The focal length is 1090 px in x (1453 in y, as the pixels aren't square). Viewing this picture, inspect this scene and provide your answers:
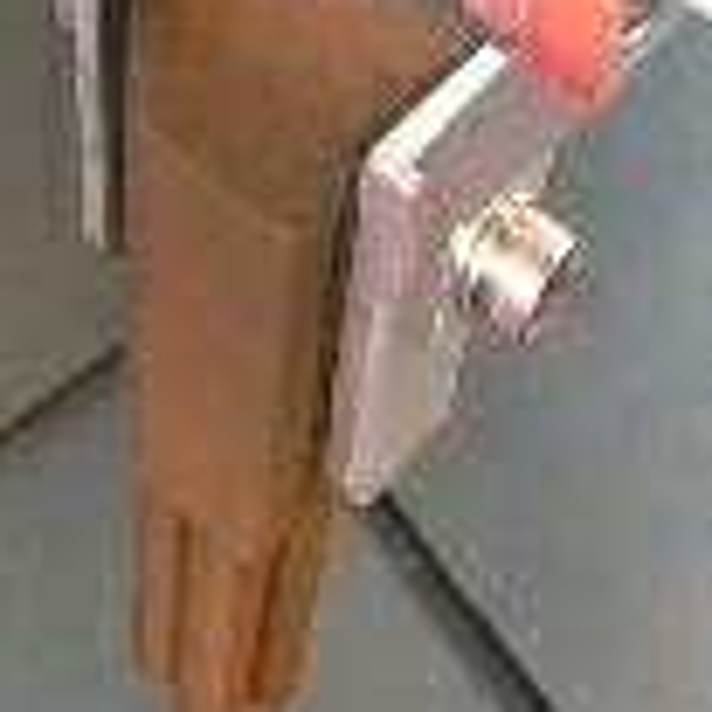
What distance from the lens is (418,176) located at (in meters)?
0.113

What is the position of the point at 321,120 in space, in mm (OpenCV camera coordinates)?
(-4, -20, 125)

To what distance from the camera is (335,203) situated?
117 millimetres

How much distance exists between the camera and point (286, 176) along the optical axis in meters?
0.118

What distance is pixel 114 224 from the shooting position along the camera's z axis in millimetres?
152

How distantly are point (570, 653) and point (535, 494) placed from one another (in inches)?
1.41

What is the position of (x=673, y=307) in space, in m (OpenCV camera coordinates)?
(0.087, -0.009, 0.320)

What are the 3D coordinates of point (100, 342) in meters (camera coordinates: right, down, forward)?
(-0.082, -0.004, 0.345)

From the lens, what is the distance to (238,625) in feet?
0.536

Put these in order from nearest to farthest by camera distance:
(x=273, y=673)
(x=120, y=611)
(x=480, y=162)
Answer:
(x=480, y=162) → (x=273, y=673) → (x=120, y=611)

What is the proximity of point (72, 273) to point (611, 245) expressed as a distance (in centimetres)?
16.1

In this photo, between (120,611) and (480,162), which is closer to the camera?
(480,162)

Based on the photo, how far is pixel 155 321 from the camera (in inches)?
5.23

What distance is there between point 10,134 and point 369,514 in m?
0.142

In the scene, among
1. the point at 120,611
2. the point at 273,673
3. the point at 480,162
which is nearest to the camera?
the point at 480,162

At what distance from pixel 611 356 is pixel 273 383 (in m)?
0.216

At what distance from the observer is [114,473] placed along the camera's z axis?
1.101ft

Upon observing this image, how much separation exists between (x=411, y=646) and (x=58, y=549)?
0.110 m

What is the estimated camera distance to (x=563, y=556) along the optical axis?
0.323 m

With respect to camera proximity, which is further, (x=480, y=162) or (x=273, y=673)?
(x=273, y=673)

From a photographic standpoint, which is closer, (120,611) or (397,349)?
(397,349)

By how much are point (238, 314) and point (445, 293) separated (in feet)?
0.075

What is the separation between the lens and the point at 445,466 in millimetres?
337
